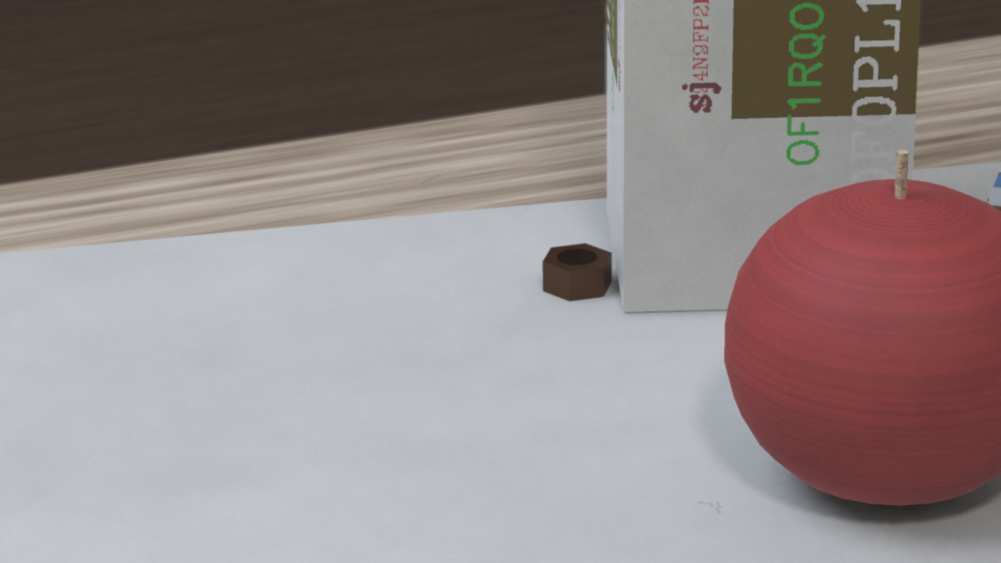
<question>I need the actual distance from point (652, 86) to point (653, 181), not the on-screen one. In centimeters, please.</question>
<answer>2.5 cm</answer>
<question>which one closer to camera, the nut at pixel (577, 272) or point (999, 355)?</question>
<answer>point (999, 355)</answer>
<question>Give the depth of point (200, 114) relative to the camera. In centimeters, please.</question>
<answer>301.0 cm</answer>
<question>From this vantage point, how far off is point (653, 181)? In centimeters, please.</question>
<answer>67.6 cm</answer>
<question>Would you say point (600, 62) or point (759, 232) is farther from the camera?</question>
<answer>point (600, 62)</answer>
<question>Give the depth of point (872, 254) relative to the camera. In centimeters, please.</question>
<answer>56.6 cm</answer>
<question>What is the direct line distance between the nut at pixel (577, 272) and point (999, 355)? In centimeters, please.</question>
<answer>15.7 cm</answer>
